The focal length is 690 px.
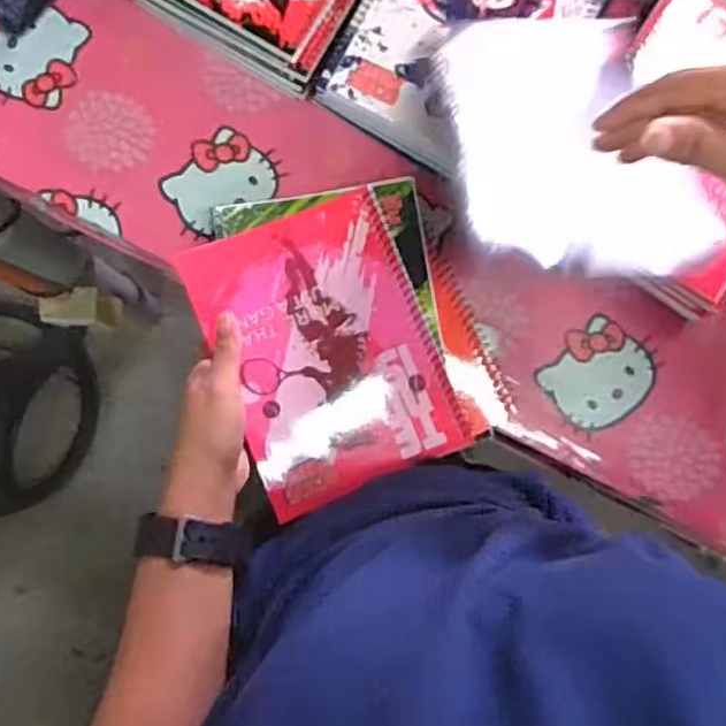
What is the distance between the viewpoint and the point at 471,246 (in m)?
0.522

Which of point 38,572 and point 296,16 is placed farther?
point 38,572

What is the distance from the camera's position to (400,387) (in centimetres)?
49.7

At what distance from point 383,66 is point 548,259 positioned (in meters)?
0.187

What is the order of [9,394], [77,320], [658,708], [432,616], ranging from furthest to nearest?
1. [9,394]
2. [77,320]
3. [432,616]
4. [658,708]

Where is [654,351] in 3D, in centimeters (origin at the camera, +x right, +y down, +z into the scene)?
(22.0, -1.0, 53.6)

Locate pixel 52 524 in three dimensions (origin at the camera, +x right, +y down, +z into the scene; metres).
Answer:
(-0.590, 0.305, 1.318)

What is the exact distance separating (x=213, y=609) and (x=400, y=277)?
0.250m

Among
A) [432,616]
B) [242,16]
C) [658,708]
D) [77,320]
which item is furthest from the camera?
[77,320]

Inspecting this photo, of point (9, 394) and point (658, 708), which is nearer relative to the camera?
point (658, 708)

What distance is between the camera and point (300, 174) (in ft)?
1.725

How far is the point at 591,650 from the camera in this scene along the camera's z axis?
0.840ft

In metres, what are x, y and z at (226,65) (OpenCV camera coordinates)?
(-0.107, -0.233, 0.525)

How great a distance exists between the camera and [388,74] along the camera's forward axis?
0.486 metres

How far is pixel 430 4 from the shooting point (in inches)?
19.34

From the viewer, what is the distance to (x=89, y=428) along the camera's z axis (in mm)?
1329

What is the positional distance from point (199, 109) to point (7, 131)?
5.88 inches

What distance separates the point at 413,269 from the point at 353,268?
4.4cm

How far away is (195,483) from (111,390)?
99.5 cm

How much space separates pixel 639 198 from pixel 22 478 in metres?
1.184

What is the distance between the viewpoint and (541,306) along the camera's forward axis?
531 mm

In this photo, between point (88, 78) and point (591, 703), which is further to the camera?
point (88, 78)

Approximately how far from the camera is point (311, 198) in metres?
0.503
